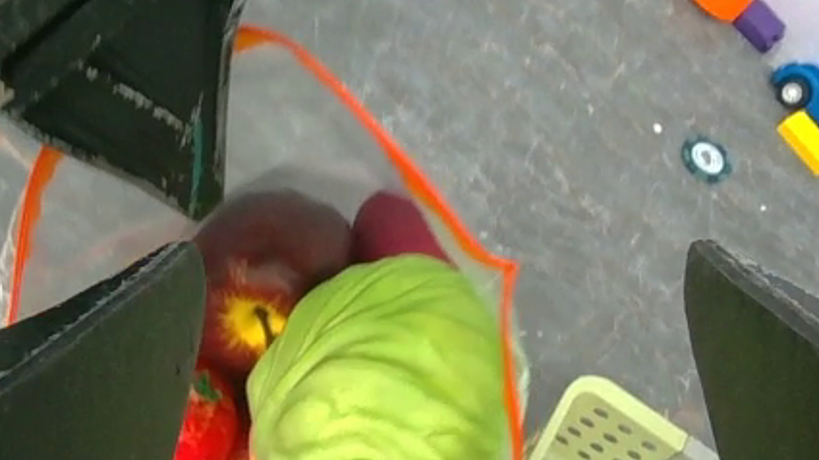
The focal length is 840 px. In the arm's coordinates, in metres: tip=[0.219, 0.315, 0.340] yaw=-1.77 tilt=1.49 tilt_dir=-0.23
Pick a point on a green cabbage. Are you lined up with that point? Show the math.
Green cabbage: at (375, 385)
Where the gripper would land if it went straight down: (339, 429)
Gap right in the image ≈ 0.009 m
Gap up in the image ≈ 0.011 m
Image right, in the arm's axes = (cos(yaw), sin(yaw)) = (cos(-1.77), sin(-1.77)) = (-0.198, -0.980)
Image up, in the arm's axes = (-sin(yaw), cos(yaw)) = (0.980, -0.198)
Move = gap right * image right + gap up * image up = 0.009 * (-0.198, -0.980) + 0.011 * (0.980, -0.198) = (0.009, -0.011) m
New position = tip + move = (0.219, 0.315) + (0.009, -0.011) = (0.228, 0.304) m
Length of the move = sqrt(0.009^2 + (-0.011)^2) = 0.014 m
Lined up (within 0.02 m)? 0.014 < 0.02, so yes
